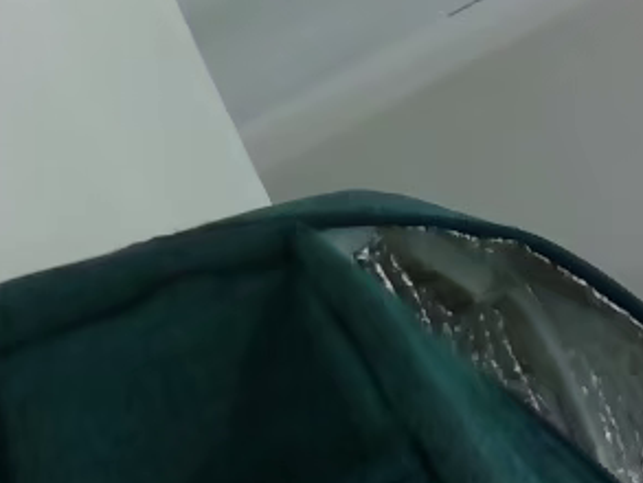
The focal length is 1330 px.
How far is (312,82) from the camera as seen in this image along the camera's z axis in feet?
4.18

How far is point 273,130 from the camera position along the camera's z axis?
1.40m

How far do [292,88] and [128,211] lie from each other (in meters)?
0.68

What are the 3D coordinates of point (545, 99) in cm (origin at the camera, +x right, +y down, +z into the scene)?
(24.6, -15.7, 149.5)

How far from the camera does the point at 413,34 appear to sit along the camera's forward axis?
49.61 inches

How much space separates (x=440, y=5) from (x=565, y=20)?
316 millimetres

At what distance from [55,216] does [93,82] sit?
0.13 meters

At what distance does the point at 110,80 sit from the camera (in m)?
0.66

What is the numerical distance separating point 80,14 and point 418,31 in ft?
2.13

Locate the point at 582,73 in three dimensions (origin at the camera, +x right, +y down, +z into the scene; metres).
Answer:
(0.285, -0.184, 1.486)

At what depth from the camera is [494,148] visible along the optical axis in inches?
59.37

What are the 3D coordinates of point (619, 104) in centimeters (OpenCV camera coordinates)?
(32.5, -15.0, 148.9)

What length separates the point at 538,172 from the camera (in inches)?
59.43

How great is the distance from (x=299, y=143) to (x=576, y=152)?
1.004ft

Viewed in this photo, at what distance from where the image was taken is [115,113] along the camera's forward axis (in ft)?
2.10

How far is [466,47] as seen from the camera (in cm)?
142.5

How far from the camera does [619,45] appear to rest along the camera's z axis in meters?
1.48
